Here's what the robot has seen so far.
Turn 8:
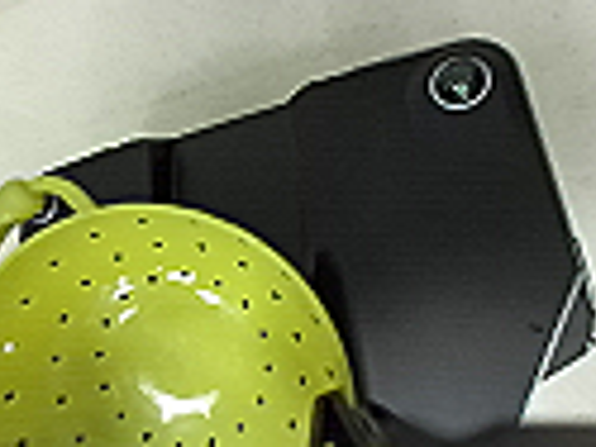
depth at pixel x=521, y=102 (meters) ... 0.406
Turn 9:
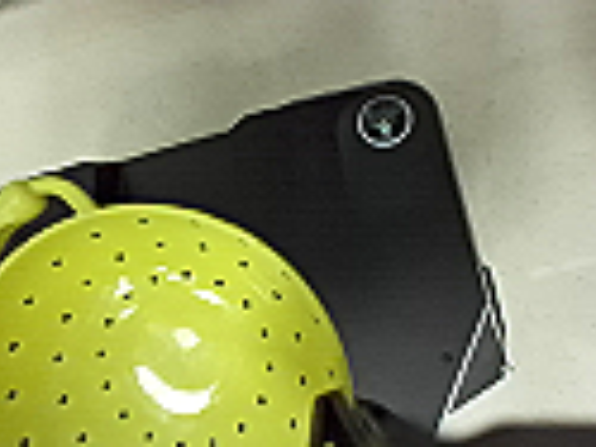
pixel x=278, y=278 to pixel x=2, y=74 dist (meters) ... 1.116
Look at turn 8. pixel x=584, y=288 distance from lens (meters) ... 0.357
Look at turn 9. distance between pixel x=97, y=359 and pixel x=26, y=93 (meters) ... 1.016
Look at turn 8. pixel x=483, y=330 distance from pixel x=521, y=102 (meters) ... 0.212
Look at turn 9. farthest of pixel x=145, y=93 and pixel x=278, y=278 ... pixel x=145, y=93
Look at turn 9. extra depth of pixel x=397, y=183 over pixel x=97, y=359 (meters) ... 0.283
